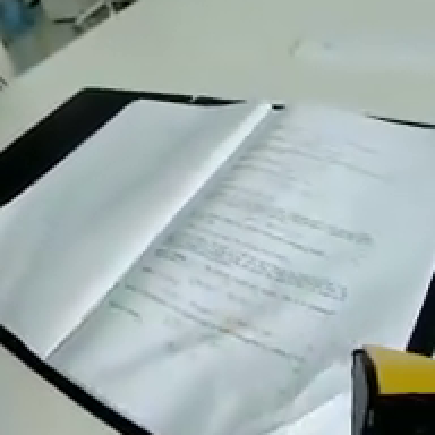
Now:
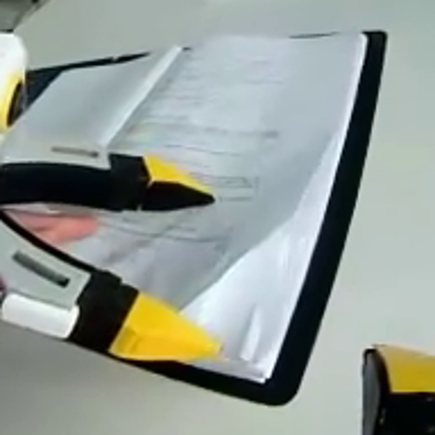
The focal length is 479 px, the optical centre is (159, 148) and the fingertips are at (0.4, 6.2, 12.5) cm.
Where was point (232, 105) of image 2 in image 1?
[324, 193]
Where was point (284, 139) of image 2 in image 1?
[377, 247]
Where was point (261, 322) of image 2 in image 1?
out of view
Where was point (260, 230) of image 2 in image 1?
[341, 353]
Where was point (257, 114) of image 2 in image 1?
[351, 210]
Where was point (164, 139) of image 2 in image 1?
[244, 217]
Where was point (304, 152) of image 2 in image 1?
[396, 267]
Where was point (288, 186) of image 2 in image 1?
[376, 306]
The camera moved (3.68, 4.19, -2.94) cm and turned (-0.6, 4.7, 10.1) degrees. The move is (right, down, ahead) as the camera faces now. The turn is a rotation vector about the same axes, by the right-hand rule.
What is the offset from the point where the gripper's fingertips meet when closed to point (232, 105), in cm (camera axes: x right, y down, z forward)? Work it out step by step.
Same point in image 1: (324, 193)
Lens distortion: small
Without the rotation = (324, 193) rotated by (0.6, -4.7, -10.1) degrees = (286, 161)
Parallax in y = 161 - 105 = 56 px
Pixels from centre = 161 - 148 = 13 px
Depth = (focal length * move down - pixels from centre * move ahead) / parallax = (479 * 4.19 - 13 * (-2.94)) / 56 = (2007.01 - (-38.22)) / 56 = 2045.23 / 56 = 36.5 cm
Right of the camera = (x - centre x) * depth / focal length = (232 - 159) * 36.5 / 479 = 5.6 cm
Down from the camera = (y - centre y) * depth / focal length = (105 - 148) * 36.5 / 479 = -3.3 cm
Offset = (right, down, depth) - fingertips = (5.6, -3.3, 36.5) - (0.4, 6.2, 12.5) = (5.2, -9.5, 24.0) cm
Would closing now pinch that exact spot? no
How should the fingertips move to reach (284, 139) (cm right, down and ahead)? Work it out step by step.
Same point in image 1: (377, 247)
Lens distortion: too large to triangulate
Estimated depth: about 31.3 cm
Right of the camera: about 8.4 cm
Down from the camera: about -0.6 cm
Offset = (right, down, depth) - fingertips = (8.4, -0.6, 31.3) - (0.4, 6.2, 12.5) = (8.0, -6.8, 18.8) cm
Would closing now pinch that exact spot? no
